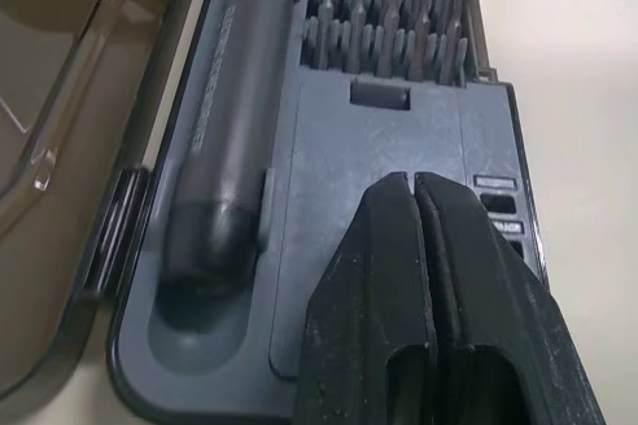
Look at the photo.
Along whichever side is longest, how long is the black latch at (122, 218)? 0.027 m.
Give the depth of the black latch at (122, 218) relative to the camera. 0.103 m.
